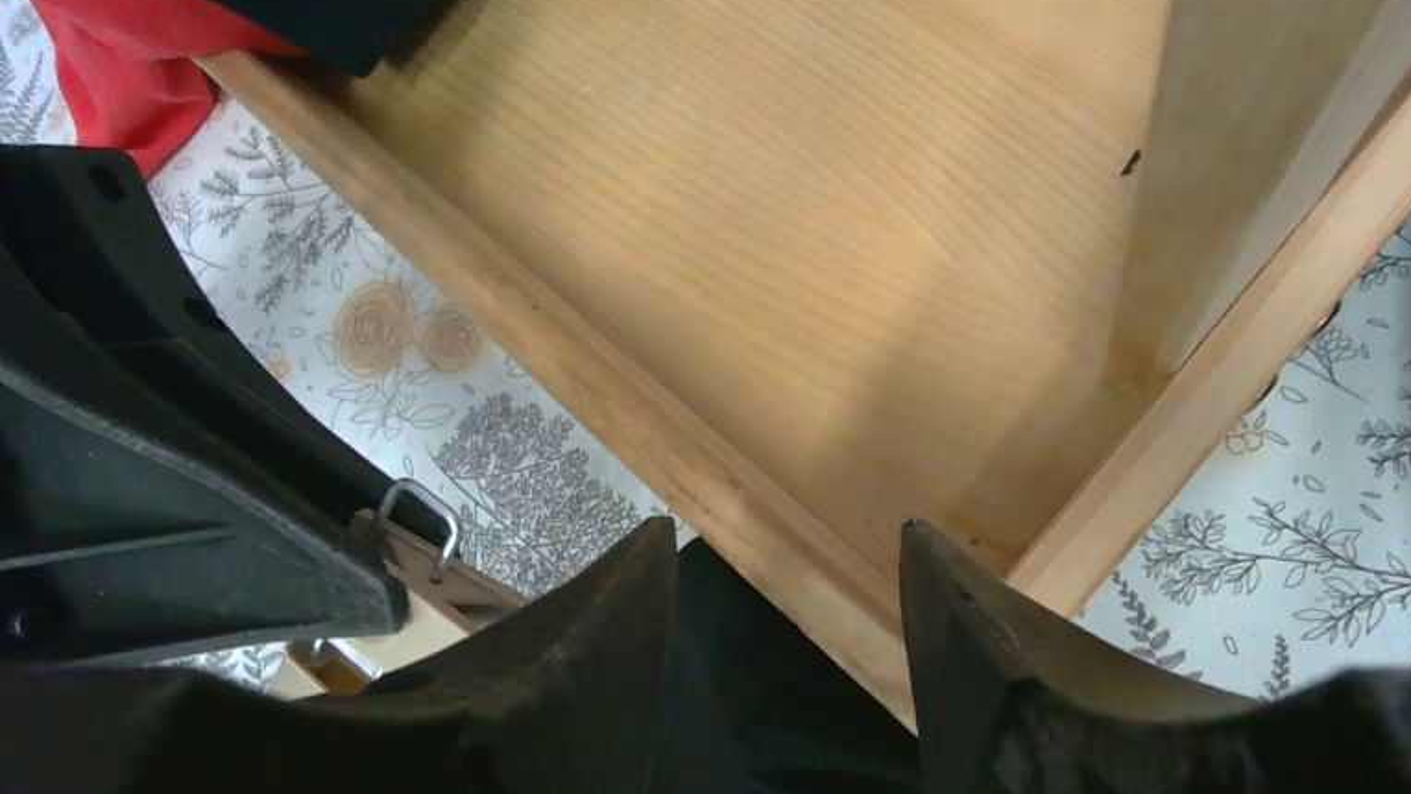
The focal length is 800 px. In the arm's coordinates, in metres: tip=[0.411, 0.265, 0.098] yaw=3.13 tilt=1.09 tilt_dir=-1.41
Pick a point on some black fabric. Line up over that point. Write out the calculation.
Black fabric: at (785, 770)
Where the gripper would land: (861, 548)
Error right in the image: about -0.022 m
Error up in the image: about -0.057 m
Image right, in the arm's axes = (cos(yaw), sin(yaw)) = (cos(3.13), sin(3.13)) = (-1.000, 0.012)
Image up, in the arm's axes = (-sin(yaw), cos(yaw)) = (-0.012, -1.000)
Move = error right * image right + error up * image up = -0.022 * (-1.000, 0.012) + (-0.057) * (-0.012, -1.000) = (0.023, 0.057) m
New position = tip + move = (0.411, 0.265) + (0.023, 0.057) = (0.434, 0.322) m
Distance to move = sqrt(0.023^2 + 0.057^2) = 0.061 m
Lined up before the move (within 0.02 m)? 0.061 >= 0.02, so no
